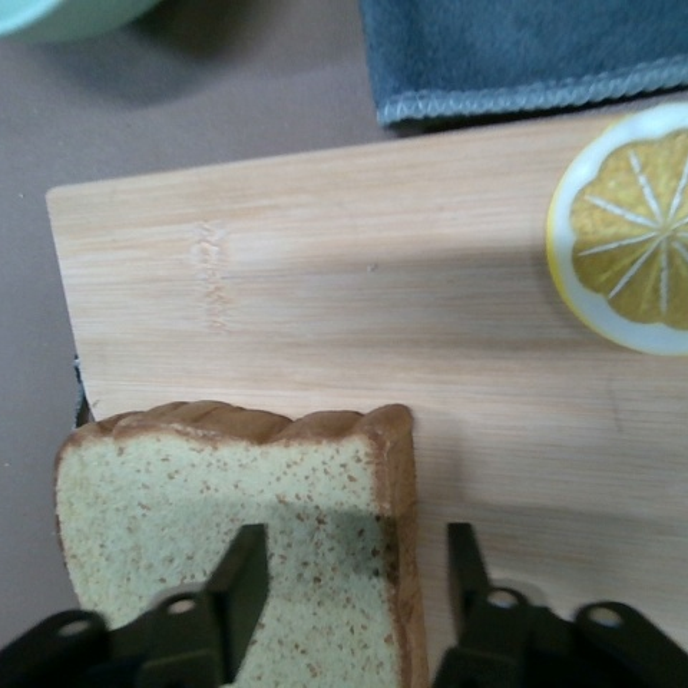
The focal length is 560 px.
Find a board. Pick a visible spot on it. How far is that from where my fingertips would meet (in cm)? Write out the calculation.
Where the fingertips would meet: pixel (356, 548), depth ≈ 16.4 cm
Board: pixel (505, 360), depth ≈ 15.4 cm
Ahead = object depth − fingertip depth = 15.4 − 16.4 = -1.0 cm
Right of the fingertips ≈ 4.2 cm
Down from the fingertips ≈ -5.6 cm
Total distance = √(ahead² + right² + down²) = √((-1.0)² + 4.2² + (-5.6)²) = 7.1 cm
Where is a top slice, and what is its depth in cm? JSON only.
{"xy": [218, 531], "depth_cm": 18.5}
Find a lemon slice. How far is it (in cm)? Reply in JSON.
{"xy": [684, 224], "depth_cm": 12.9}
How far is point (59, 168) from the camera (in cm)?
20.6
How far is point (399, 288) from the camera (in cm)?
16.1
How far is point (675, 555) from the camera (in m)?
0.15
